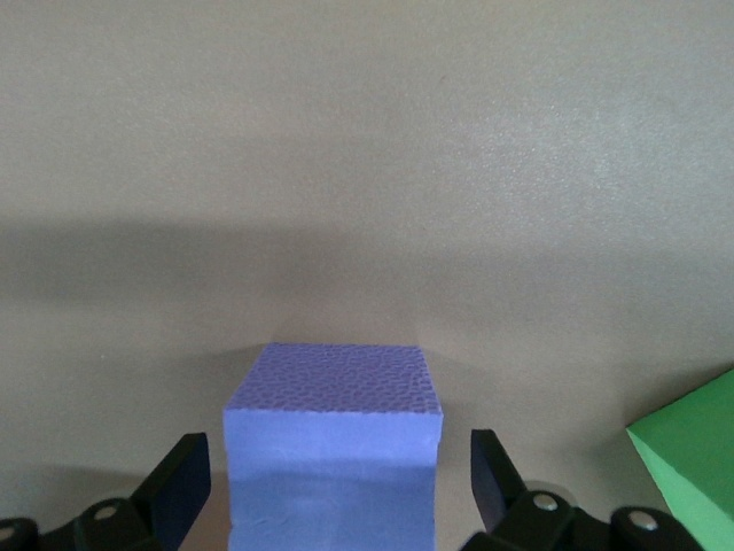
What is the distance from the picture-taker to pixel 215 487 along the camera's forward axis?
185 millimetres

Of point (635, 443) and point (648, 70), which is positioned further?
point (635, 443)

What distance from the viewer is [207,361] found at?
6.92 inches

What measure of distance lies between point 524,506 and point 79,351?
0.556ft

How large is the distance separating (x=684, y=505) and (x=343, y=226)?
0.165 metres

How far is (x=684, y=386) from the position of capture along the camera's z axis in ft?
0.588

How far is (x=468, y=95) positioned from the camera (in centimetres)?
16.1

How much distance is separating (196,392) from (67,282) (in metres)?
0.065

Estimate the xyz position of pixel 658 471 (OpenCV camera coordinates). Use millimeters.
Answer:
(112, 75, 171)

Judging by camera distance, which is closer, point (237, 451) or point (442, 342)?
point (237, 451)

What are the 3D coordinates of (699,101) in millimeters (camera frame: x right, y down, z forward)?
(121, -65, 162)

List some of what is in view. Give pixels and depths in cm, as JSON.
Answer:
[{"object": "purple block", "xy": [333, 442], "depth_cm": 11.5}, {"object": "green block", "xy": [690, 459], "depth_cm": 15.3}]

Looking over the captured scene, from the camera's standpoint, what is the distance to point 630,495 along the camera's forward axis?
0.187 m

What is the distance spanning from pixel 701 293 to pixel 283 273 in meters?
0.164

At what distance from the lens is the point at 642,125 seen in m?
0.163

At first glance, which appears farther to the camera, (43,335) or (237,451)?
(43,335)

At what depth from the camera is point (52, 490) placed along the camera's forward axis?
18.4cm

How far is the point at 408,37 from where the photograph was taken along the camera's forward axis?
15.8cm
